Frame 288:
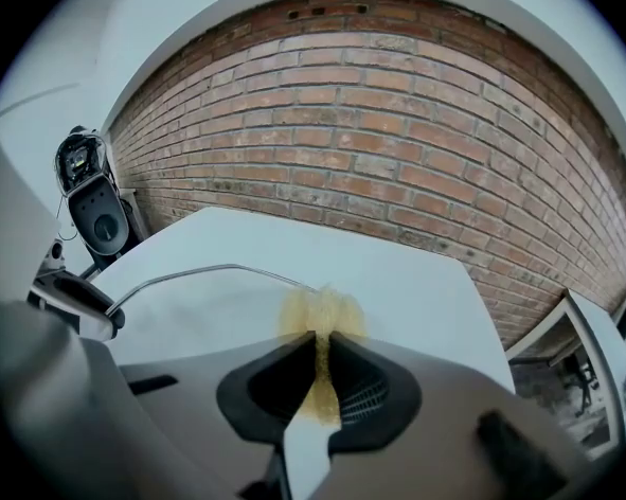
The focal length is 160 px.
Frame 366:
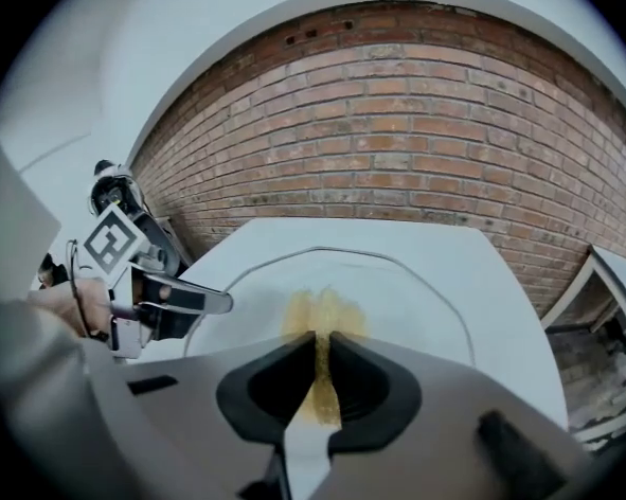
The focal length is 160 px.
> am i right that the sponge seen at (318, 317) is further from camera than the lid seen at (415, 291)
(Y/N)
N.
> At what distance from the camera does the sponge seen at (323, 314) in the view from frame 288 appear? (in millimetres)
It's about 114 millimetres away.
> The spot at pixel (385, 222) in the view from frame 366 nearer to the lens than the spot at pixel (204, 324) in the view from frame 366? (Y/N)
N.
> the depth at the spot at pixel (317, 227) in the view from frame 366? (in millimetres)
Estimated at 485 millimetres.
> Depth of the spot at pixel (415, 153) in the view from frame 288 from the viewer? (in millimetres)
Roughly 335 millimetres.
